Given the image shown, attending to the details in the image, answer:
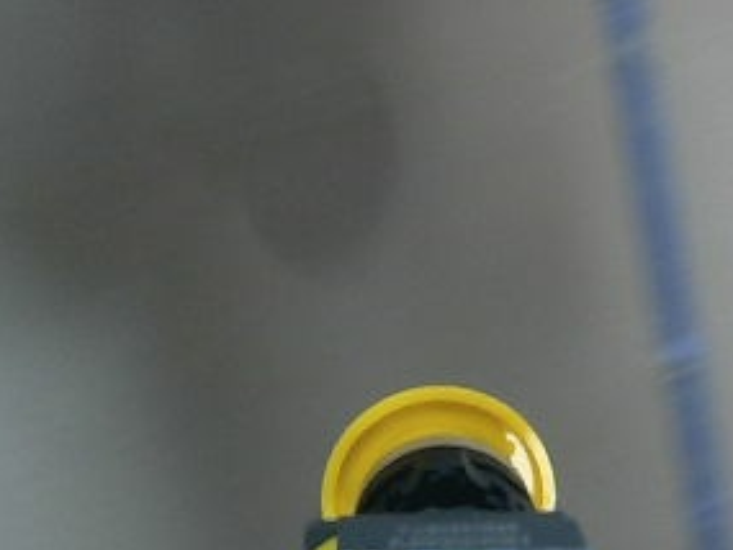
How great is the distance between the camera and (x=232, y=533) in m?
0.319

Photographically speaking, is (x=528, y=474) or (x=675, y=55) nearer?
(x=528, y=474)

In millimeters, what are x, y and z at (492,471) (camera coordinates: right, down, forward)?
(20, 32, 195)

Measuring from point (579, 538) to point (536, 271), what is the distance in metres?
0.193

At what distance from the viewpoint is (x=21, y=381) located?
0.291 m

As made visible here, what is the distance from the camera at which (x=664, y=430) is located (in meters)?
0.362

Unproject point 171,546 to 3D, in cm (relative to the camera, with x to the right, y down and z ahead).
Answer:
(-5.1, 7.1, 31.2)

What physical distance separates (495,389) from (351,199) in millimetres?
73

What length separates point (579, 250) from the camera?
1.139 ft

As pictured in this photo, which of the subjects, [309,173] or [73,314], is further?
[309,173]

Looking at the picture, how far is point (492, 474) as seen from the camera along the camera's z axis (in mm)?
195

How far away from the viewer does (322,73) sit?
31.4 centimetres

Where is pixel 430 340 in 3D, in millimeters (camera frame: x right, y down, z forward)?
(18, 18, 336)

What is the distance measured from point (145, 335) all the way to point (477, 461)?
0.428 ft

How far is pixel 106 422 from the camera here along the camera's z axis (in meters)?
0.301

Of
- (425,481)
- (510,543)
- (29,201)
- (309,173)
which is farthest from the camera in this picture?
(309,173)

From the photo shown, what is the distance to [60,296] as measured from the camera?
0.293 m

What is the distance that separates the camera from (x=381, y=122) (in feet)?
1.060

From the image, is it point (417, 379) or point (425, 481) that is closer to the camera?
point (425, 481)

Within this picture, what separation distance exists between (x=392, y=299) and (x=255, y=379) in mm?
44

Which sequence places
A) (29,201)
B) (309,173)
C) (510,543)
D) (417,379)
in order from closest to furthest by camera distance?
(510,543)
(29,201)
(309,173)
(417,379)

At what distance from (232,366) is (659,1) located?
0.158 m

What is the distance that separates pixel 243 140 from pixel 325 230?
0.033 metres
